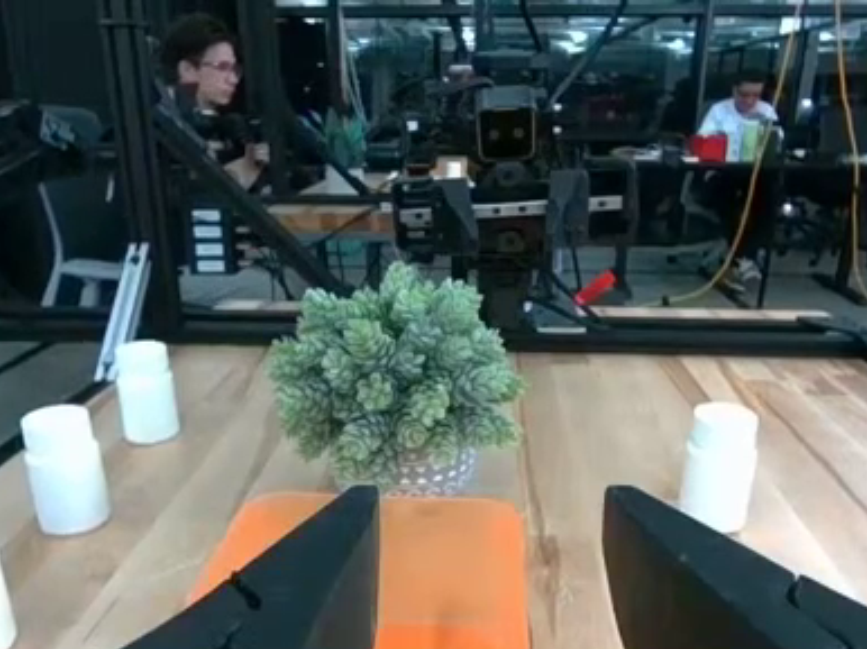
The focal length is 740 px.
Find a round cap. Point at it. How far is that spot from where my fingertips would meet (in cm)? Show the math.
Where the fingertips would meet: pixel (508, 527), depth ~ 10.9 cm
Round cap: pixel (724, 423), depth ~ 42.4 cm
Ahead = object depth - fingertip depth = 42.4 - 10.9 = 31.5 cm
Right of the fingertips ~ 15.6 cm
Down from the fingertips ~ -0.6 cm
Total distance = sqrt(ahead**2 + right**2 + down**2) = sqrt(31.5**2 + 15.6**2 + (-0.6)**2) = 35.2 cm
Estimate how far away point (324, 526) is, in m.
0.089
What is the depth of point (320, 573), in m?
0.076
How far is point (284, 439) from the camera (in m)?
0.562
